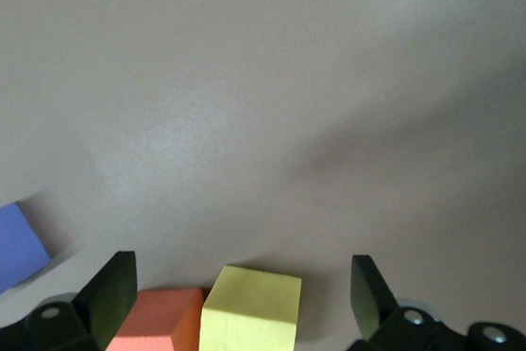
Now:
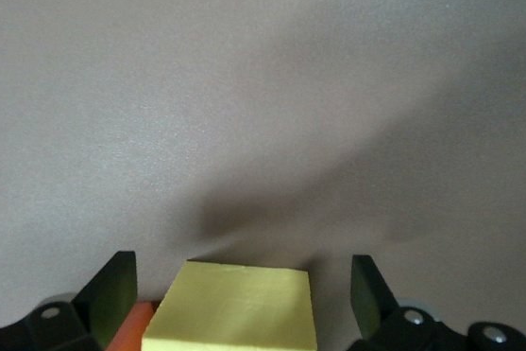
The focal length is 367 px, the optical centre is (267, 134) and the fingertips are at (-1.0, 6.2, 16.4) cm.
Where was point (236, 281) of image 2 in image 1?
[257, 280]
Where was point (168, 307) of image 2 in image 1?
[215, 292]
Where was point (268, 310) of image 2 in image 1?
[273, 300]
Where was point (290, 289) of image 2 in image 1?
[289, 288]
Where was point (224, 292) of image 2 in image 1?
[248, 287]
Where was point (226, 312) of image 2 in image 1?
[248, 299]
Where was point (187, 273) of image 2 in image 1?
[226, 273]
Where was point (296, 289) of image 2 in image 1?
[292, 288]
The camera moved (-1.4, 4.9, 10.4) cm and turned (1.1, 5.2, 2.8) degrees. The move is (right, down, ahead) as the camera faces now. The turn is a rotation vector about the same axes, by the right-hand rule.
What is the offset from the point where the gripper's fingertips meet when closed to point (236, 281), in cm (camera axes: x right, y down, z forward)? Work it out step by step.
Same point in image 1: (257, 280)
Lens distortion: small
Without the rotation = (257, 280) rotated by (-1.1, -5.2, -2.8) degrees = (231, 290)
Disparity in y = 290 − 281 = 9 px, too small to triangulate
Estimated depth ≈ 17.2 cm
Right of the camera = (x − centre x) × depth ÷ focal length = (236 − 267) × 17.2 ÷ 367 = -1.5 cm
Down from the camera = (y − centre y) × depth ÷ focal length = (281 − 134) × 17.2 ÷ 367 = 6.9 cm
From the fingertips = (right, down, depth) − fingertips = (-1.5, 6.9, 17.2) − (-1.0, 6.2, 16.4) = (-0.5, 0.7, 0.8) cm
Between the fingers? maybe
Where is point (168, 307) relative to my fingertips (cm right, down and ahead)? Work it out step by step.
Same point in image 1: (215, 292)
Lens distortion: small
Without the rotation = (215, 292) rotated by (-1.1, -5.2, -2.8) degrees = (188, 306)
Disparity in x = 188 − 168 = 20 px
Pixels from centre = 188 − 267 = -79 px
Depth = (focal length × move right − pixels from centre × move ahead) ÷ disparity = (367 × (-1.4) − (-79) × 10.4) ÷ 20 = (-513.8 − (-821.6)) ÷ 20 = 307.8 ÷ 20 = 15.4 cm
Right of the camera = (x − centre x) × depth ÷ focal length = (168 − 267) × 15.4 ÷ 367 = -4.2 cm
Down from the camera = (y − centre y) × depth ÷ focal length = (307 − 134) × 15.4 ÷ 367 = 7.3 cm
From the fingertips = (right, down, depth) − fingertips = (-4.2, 7.3, 15.4) − (-1.0, 6.2, 16.4) = (-3.2, 1.1, -1.0) cm
Between the fingers? maybe
